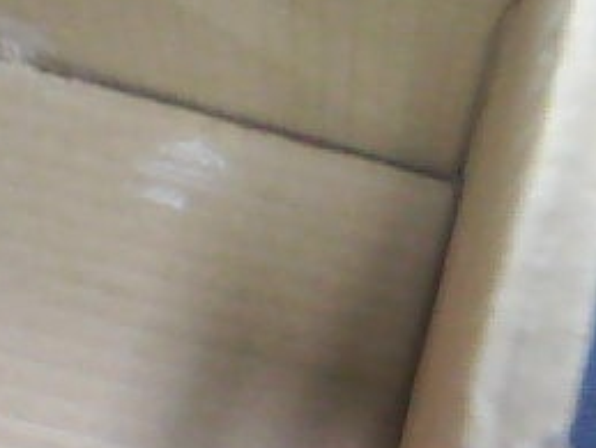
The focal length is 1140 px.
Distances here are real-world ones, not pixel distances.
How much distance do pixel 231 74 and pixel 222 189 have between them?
0.109 feet

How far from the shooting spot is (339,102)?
29.5 cm

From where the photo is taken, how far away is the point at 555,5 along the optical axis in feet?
0.370

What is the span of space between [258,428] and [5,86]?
12.3 centimetres

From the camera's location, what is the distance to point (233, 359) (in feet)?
0.966

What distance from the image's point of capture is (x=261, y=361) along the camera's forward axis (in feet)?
0.967

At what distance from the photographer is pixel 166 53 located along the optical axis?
30.1 centimetres

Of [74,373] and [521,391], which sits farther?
[74,373]

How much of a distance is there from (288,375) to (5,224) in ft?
0.286

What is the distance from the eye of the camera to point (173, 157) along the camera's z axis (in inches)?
12.57

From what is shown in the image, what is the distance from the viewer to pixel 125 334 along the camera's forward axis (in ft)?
0.977

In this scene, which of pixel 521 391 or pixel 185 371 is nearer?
pixel 521 391

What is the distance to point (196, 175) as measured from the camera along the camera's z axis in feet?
1.040

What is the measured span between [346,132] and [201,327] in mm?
66

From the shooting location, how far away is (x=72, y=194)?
315mm

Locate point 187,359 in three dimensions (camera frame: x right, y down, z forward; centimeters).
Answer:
(-2.8, 3.5, 29.5)

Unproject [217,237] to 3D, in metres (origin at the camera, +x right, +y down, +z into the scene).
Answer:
(-0.022, 0.004, 0.309)

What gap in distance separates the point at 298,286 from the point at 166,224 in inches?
1.56

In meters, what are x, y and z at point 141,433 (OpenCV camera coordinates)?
(-0.039, 0.053, 0.287)

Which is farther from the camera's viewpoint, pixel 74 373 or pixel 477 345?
pixel 74 373

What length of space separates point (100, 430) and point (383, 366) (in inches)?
2.92
